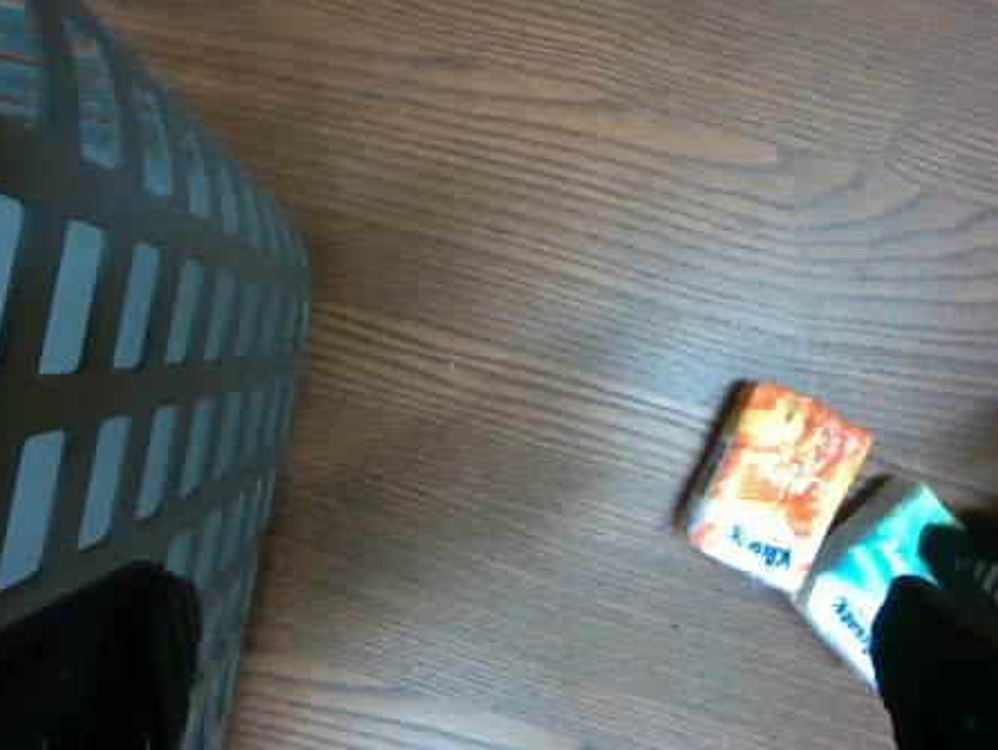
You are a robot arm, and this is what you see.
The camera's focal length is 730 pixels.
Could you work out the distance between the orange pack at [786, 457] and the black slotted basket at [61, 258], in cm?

27 cm

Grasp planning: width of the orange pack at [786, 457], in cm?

5 cm

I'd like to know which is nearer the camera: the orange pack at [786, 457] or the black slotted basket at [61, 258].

The black slotted basket

